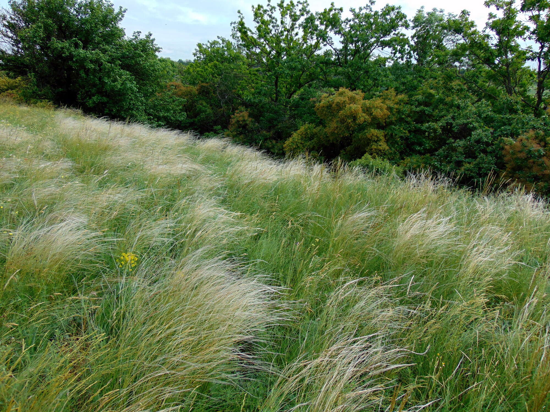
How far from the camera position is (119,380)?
3.74ft

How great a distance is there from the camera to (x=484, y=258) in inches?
85.6

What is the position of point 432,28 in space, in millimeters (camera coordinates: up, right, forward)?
(10781, 9533, 18234)

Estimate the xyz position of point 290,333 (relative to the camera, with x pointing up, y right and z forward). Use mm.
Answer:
(-675, 82, 1592)

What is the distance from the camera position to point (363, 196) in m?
3.59

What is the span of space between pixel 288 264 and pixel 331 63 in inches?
694

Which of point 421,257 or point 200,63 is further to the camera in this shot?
point 200,63

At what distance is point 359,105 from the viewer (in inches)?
490

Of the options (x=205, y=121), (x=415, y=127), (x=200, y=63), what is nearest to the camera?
(x=415, y=127)

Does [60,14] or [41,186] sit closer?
[41,186]

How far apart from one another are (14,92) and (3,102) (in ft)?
41.1

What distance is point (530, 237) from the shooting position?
2908 millimetres

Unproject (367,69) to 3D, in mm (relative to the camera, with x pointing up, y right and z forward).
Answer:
(7102, 4789, 15633)

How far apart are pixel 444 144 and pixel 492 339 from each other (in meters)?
12.5

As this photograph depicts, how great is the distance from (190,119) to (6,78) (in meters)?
14.6

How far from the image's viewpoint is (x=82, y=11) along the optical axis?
1468 cm

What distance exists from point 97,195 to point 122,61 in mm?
16675

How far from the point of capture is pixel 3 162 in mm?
2828

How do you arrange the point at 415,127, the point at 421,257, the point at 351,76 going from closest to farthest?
1. the point at 421,257
2. the point at 415,127
3. the point at 351,76

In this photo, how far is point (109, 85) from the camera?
14484 mm

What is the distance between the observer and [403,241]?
2303 millimetres

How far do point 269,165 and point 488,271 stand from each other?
342cm

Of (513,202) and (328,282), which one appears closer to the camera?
(328,282)
